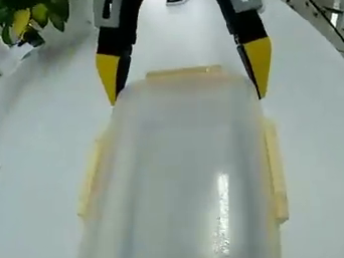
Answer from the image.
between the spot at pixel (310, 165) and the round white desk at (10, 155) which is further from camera the round white desk at (10, 155)
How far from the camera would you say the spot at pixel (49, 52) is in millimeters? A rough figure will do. 518 mm
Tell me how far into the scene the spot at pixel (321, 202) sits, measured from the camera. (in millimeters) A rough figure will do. 149 mm
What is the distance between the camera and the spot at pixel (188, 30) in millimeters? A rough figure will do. 384 mm
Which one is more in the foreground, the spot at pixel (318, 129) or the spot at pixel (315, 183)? the spot at pixel (315, 183)
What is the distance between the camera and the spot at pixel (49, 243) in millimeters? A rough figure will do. 175 mm
